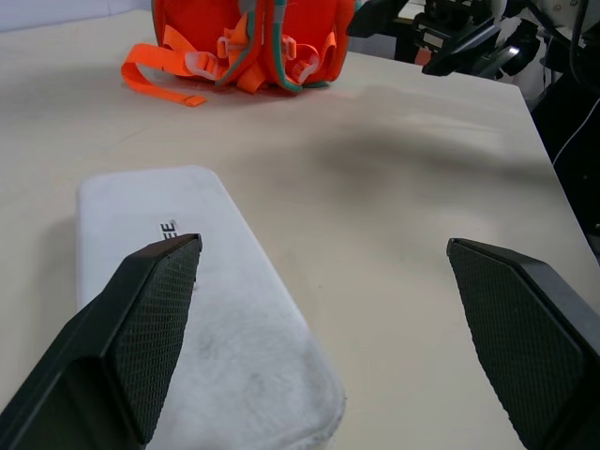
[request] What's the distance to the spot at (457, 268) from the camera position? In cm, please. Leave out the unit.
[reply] 9.9
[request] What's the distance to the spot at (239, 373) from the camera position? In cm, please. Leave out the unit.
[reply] 12.5
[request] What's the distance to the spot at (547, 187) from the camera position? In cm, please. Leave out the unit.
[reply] 36.3
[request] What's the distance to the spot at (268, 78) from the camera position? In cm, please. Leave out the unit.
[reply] 45.3
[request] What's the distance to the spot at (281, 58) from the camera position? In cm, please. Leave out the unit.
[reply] 42.9
